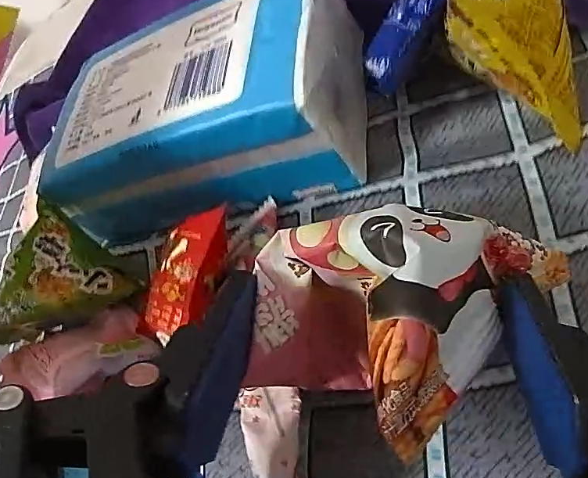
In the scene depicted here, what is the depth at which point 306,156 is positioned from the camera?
0.545ft

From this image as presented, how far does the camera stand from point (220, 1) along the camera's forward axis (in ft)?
0.619

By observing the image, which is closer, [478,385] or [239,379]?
[239,379]

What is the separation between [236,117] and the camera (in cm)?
15.3

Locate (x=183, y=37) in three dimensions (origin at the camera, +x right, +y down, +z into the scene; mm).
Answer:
(-50, -83, 190)

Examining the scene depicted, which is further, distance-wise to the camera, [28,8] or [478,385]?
[28,8]

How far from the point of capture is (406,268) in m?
0.100

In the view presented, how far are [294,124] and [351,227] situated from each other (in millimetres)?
53

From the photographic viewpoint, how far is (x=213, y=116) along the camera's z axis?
0.158 m

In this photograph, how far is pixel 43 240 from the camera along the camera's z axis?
0.205 m

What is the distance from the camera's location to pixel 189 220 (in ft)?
0.560

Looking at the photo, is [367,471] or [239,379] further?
[367,471]

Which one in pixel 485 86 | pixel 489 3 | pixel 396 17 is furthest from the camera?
pixel 485 86

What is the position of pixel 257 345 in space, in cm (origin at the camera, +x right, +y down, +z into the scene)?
(-1.0, 2.7, 11.9)

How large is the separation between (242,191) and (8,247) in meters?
0.234

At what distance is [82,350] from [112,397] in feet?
0.409

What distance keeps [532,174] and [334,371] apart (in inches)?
3.70

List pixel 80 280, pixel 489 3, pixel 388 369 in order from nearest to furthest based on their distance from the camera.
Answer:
pixel 388 369 → pixel 489 3 → pixel 80 280

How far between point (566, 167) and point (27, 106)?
344mm

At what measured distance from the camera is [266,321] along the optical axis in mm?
118

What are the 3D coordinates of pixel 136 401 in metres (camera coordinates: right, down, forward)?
(-0.027, 0.028, 0.076)

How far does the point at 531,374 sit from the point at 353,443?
6.9 cm

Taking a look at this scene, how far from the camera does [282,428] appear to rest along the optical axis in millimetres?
134
